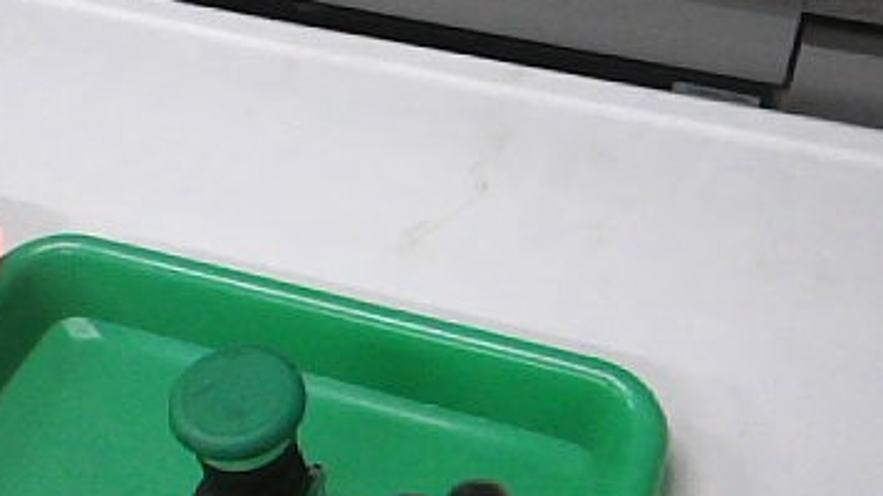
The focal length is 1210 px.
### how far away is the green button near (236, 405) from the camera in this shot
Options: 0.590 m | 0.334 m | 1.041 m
0.334 m

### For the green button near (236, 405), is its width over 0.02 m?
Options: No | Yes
Yes

